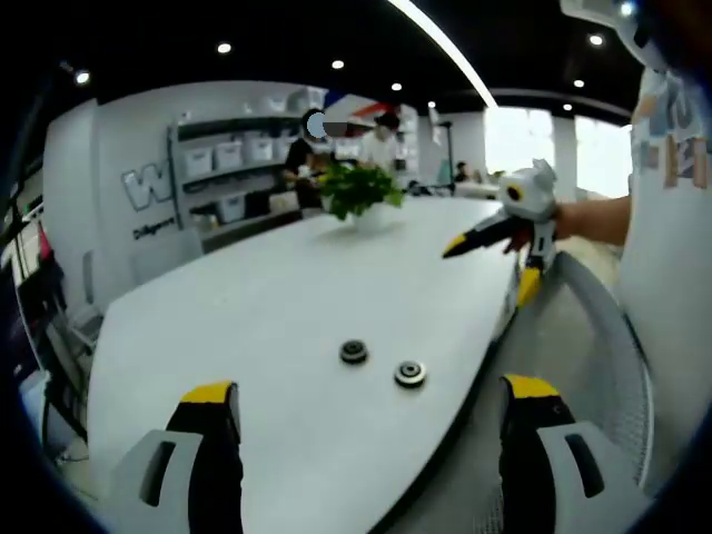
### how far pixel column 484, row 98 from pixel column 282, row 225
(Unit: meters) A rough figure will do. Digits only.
4.55

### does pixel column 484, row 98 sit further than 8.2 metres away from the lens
No

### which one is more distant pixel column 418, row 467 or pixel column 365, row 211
pixel column 365, row 211

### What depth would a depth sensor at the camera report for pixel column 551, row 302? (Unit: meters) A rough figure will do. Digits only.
0.24

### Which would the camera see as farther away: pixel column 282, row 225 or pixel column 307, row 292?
pixel column 282, row 225

